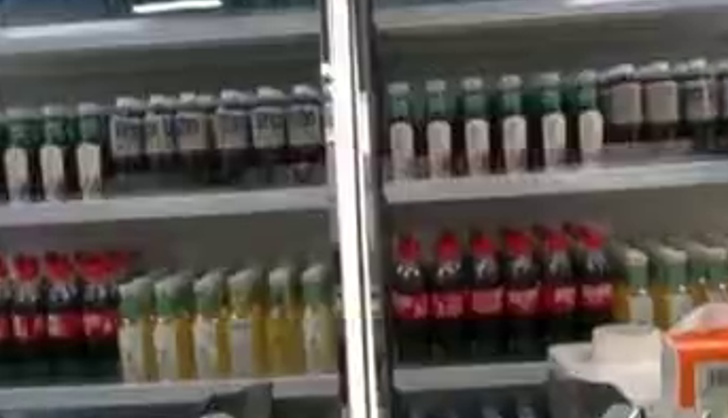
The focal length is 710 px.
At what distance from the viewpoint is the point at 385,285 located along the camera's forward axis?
4.229ft

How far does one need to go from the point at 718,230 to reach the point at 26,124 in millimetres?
1552

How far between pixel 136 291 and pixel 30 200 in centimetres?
29.4

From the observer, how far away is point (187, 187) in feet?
4.73

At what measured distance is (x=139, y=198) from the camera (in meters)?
1.40

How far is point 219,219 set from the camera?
1.70 m

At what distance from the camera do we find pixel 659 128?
1.36 meters

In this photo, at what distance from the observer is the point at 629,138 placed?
137.7 cm

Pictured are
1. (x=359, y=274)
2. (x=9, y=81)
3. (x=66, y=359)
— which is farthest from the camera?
(x=9, y=81)

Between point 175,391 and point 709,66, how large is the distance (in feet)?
3.97

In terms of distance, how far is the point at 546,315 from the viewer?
1.33 metres

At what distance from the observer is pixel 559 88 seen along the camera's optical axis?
1.37m

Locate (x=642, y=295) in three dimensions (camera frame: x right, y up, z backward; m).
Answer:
(0.530, -0.165, -1.308)

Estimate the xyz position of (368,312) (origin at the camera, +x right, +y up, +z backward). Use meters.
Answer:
(0.008, -0.183, -1.226)

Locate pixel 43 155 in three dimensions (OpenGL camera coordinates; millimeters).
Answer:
(-632, 103, -1421)

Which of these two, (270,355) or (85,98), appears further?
(85,98)

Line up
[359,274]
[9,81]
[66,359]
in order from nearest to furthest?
1. [359,274]
2. [66,359]
3. [9,81]

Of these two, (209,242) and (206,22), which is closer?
(206,22)

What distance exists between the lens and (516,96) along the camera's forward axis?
137.6cm

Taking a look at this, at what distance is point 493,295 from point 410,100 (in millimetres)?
412

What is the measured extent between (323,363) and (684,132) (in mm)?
841

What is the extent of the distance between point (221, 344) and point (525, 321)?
589 mm

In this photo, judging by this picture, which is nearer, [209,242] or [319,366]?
[319,366]
